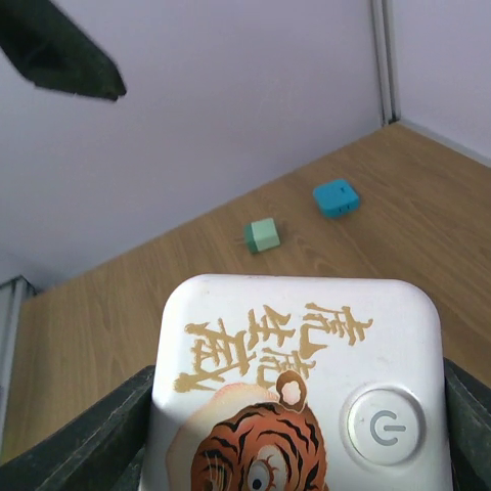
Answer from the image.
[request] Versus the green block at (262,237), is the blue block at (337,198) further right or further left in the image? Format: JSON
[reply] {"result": "right"}
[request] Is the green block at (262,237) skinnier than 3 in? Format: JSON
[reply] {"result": true}
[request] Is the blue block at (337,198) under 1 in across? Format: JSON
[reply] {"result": false}
